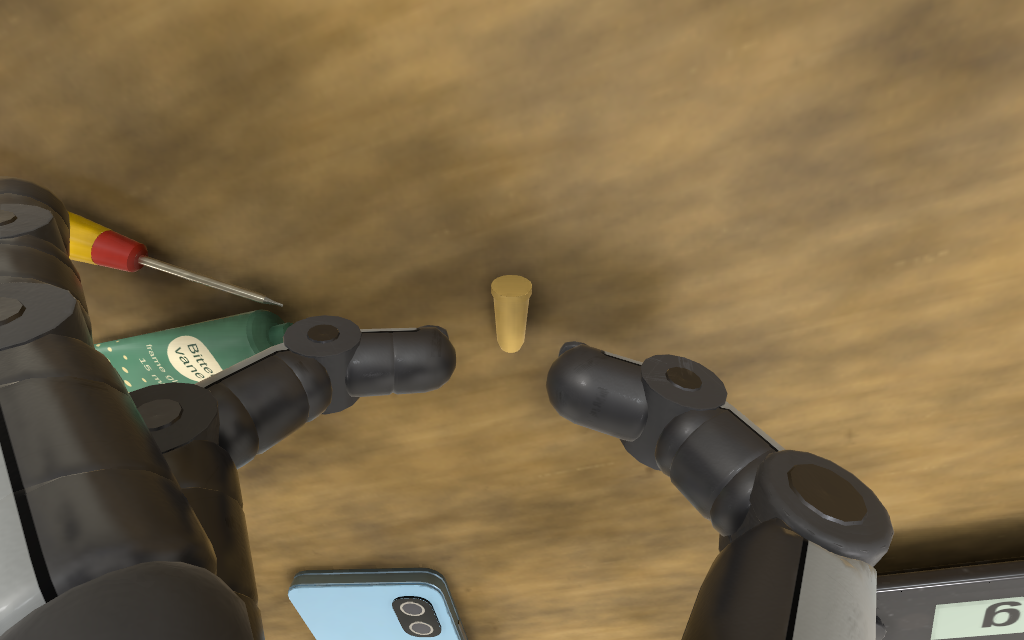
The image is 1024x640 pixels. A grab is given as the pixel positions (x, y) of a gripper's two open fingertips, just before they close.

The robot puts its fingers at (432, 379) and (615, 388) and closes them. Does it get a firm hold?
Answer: No

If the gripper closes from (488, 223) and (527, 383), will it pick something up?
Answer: Yes

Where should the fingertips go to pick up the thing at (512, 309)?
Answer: [[457, 308], [566, 314]]

